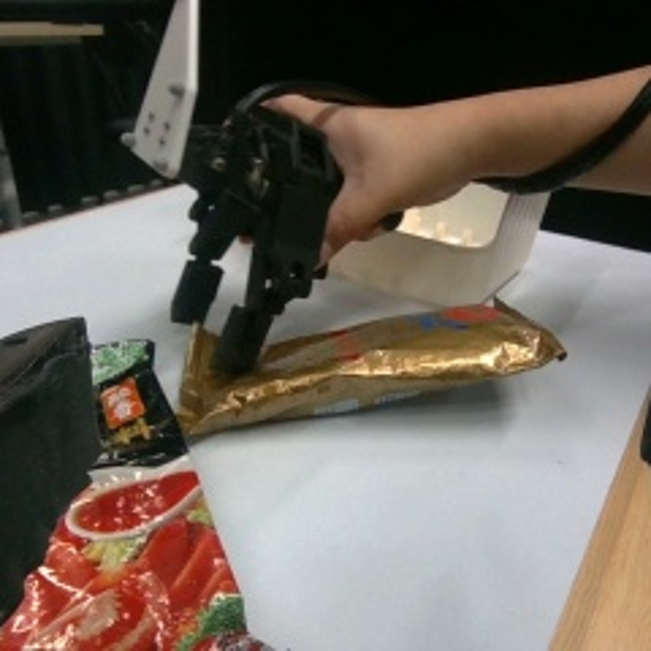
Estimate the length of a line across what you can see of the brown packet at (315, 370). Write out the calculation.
Physical size ≈ 19.3 cm
Opposite edges: (182, 381), (563, 351)
Size in pixels = sqrt((563 - 182)^2 + (381 - 351)^2) = 382 px
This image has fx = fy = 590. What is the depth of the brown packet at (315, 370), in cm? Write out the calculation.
Distance = focal length * physical size / size in pixels = 590 * 19.3 / 382 = 29.8 cm
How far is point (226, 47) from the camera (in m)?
1.450
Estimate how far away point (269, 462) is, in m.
0.275
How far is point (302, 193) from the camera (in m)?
0.290
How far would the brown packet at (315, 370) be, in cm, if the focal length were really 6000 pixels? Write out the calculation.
Distance = focal length * physical size / size in pixels = 6000 * 19.3 / 382 = 303.1 cm
